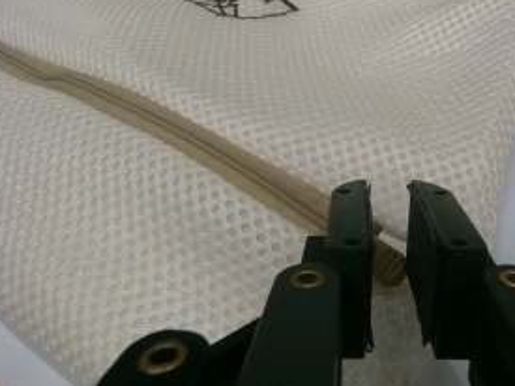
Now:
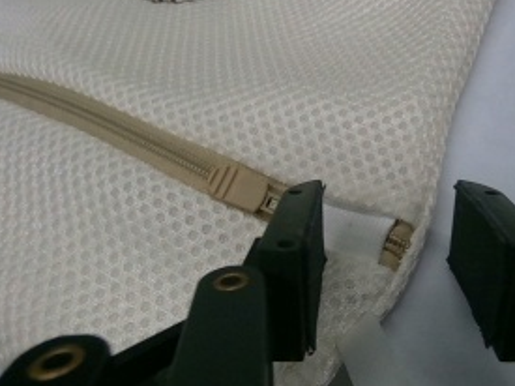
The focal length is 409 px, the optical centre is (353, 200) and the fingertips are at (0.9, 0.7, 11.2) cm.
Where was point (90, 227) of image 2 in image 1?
[163, 235]
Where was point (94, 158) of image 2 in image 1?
[170, 167]
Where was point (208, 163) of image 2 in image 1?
[281, 182]
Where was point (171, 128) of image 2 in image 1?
[245, 145]
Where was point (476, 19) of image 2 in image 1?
out of view
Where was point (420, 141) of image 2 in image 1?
[484, 188]
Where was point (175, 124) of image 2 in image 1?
[249, 142]
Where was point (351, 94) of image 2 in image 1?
[420, 136]
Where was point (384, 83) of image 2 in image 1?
[451, 129]
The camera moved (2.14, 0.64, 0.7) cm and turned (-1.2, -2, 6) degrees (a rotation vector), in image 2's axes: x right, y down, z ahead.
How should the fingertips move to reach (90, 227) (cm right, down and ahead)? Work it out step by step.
In image 1: (163, 235)
Lens distortion: small
Corrected for the turn = (163, 235) rotated by (1.2, 2, -6) degrees = (185, 245)
Parallax in x = 185 - 90 = 95 px
Pixels from centre = 185 - 353 = -168 px
Depth = (focal length · move right - pixels from centre · move ahead) / parallax = (409 · 2.14 - (-168) · 0.7) / 95 = (875.26 - (-117.6)) / 95 = 992.86 / 95 = 10.5 cm
Right of the camera = (x - centre x) · depth / focal length = (90 - 353) · 10.5 / 409 = -6.8 cm
Down from the camera = (y - centre y) · depth / focal length = (227 - 200) · 10.5 / 409 = 0.7 cm
Offset = (right, down, depth) - fingertips = (-6.8, 0.7, 10.5) - (0.9, 0.7, 11.2) = (-7.7, 0.0, -0.7) cm
Would the fingertips close on that exact spot? no
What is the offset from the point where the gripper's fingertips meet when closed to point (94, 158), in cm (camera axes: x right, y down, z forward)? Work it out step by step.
In image 1: (170, 167)
Lens distortion: small
Corrected for the turn = (170, 167) rotated by (1.2, 2, -6) degrees = (184, 177)
Parallax in x = 184 - 94 = 90 px
Pixels from centre = 184 - 353 = -169 px
Depth = (focal length · move right - pixels from centre · move ahead) / parallax = (409 · 2.14 - (-169) · 0.7) / 90 = (875.26 - (-118.3)) / 90 = 993.56 / 90 = 11.0 cm
Right of the camera = (x - centre x) · depth / focal length = (94 - 353) · 11.0 / 409 = -7.0 cm
Down from the camera = (y - centre y) · depth / focal length = (158 - 200) · 11.0 / 409 = -1.1 cm
Offset = (right, down, depth) - fingertips = (-7.0, -1.1, 11.0) - (0.9, 0.7, 11.2) = (-7.9, -1.8, -0.2) cm
Would the fingertips close on that exact spot? no
